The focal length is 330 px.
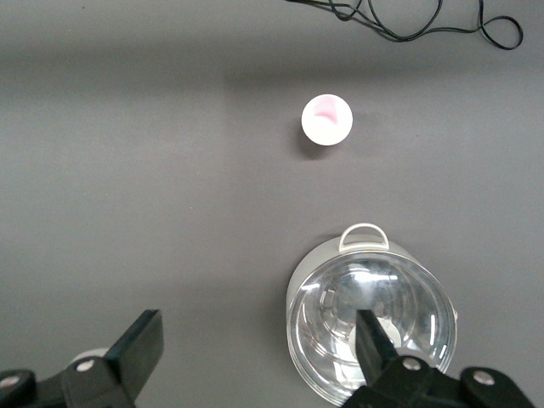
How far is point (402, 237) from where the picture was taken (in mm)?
585

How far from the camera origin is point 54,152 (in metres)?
0.614

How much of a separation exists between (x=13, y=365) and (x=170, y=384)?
321 mm

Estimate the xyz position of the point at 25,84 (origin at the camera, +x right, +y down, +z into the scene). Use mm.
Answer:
(-465, -225, 608)

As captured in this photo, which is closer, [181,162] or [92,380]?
[92,380]

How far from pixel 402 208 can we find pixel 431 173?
7.8cm

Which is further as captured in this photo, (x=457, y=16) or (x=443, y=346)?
(x=457, y=16)

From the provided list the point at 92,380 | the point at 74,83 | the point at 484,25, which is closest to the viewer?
the point at 92,380

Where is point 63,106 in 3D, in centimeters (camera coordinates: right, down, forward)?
(-39.3, -18.4, 60.6)

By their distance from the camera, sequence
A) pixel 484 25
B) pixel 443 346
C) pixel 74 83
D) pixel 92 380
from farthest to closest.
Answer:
pixel 74 83, pixel 484 25, pixel 443 346, pixel 92 380

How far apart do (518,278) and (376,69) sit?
1.465ft

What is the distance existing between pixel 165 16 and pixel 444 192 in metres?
0.585

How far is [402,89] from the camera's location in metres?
0.567

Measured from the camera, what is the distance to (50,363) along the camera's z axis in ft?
2.123

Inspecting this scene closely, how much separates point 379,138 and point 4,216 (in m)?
0.722

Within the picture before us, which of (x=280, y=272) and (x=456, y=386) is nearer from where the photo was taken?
(x=456, y=386)

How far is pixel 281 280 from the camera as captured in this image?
605mm

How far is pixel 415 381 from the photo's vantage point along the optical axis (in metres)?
0.097

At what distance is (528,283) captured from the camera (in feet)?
1.890

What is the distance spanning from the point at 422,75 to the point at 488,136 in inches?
6.14

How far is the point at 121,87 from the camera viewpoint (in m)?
0.597

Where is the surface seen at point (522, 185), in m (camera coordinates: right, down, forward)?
(0.430, -0.034, 0.565)

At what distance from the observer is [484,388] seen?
0.091 meters
